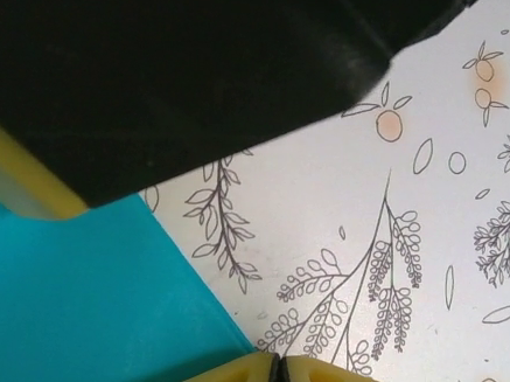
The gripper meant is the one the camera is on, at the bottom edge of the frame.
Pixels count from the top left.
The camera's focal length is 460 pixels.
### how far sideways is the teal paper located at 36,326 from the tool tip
45mm left

